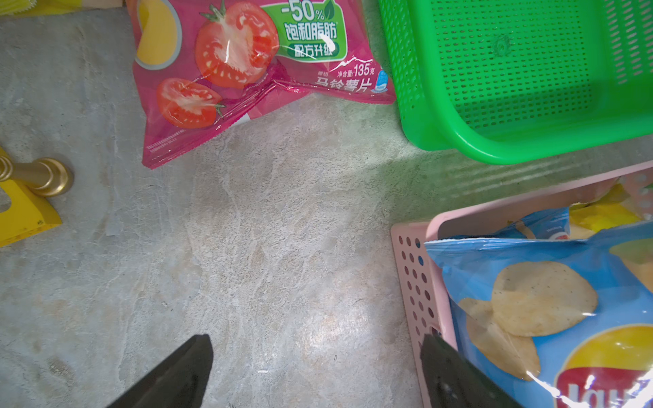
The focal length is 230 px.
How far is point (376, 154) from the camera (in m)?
0.251
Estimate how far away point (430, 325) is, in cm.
20.0
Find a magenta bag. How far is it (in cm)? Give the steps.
Pixel: (225, 63)
Edges: (136, 84), (375, 60)
Size in pixels = √((375 - 136)² + (84 - 60)²) = 240 px
Physical size ≈ 16.5 cm
Depth = focal length × physical size / size in pixels = 230 × 16.5 / 240 = 15.8 cm
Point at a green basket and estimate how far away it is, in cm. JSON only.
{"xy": [522, 81], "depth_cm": 28.9}
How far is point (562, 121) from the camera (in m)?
0.299
